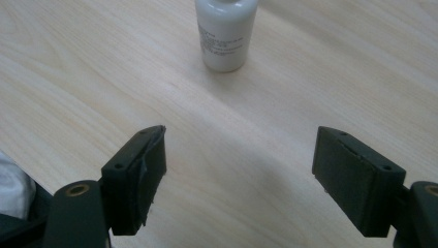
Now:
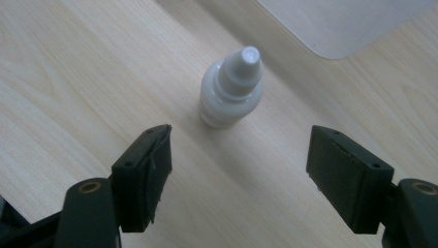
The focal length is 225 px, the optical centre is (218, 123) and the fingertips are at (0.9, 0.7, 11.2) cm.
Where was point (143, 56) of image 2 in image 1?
[141, 20]
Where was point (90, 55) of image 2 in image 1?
[92, 27]
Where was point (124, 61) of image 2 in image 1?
[124, 27]
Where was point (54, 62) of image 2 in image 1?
[60, 39]
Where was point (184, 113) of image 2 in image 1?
[188, 63]
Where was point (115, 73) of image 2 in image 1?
[117, 39]
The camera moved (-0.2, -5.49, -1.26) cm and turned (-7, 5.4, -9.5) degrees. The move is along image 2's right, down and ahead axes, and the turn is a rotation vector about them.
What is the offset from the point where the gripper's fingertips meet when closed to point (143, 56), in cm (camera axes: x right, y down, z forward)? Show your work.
Same point in image 1: (141, 20)
Lens distortion: small
Corrected for the turn = (141, 20) rotated by (7, -5.4, 9.5) degrees = (133, -35)
Shift in y = -35 - 56 = -91 px
Pixels from centre = -35 - 123 = -158 px
Depth = (focal length * move down - pixels from centre * move ahead) / shift = (225 * (-5.49) - (-158) * (-1.26)) / (-91) = (-1235.25 - 199.08) / (-91) = -1434.33 / (-91) = 15.8 cm
Right of the camera = (x - centre x) * depth / focal length = (143 - 218) * 15.8 / 225 = -5.3 cm
Down from the camera = (y - centre y) * depth / focal length = (56 - 123) * 15.8 / 225 = -4.7 cm
Offset = (right, down, depth) - fingertips = (-5.3, -4.7, 15.8) - (0.9, 0.7, 11.2) = (-6.2, -5.4, 4.6) cm
Between the fingers? no
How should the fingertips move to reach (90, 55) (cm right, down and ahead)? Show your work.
Same point in image 1: (92, 27)
Lens distortion: small
Corrected for the turn = (92, 27) rotated by (7, -5.4, 9.5) degrees = (75, -39)
Shift in y = -39 - 55 = -94 px
Pixels from centre = -39 - 123 = -162 px
Depth = (focal length * move down - pixels from centre * move ahead) / shift = (225 * (-5.49) - (-162) * (-1.26)) / (-94) = (-1235.25 - 204.12) / (-94) = -1439.37 / (-94) = 15.3 cm
Right of the camera = (x - centre x) * depth / focal length = (90 - 218) * 15.3 / 225 = -8.7 cm
Down from the camera = (y - centre y) * depth / focal length = (55 - 123) * 15.3 / 225 = -4.6 cm
Offset = (right, down, depth) - fingertips = (-8.7, -4.6, 15.3) - (0.9, 0.7, 11.2) = (-9.6, -5.3, 4.1) cm
Between the fingers? no
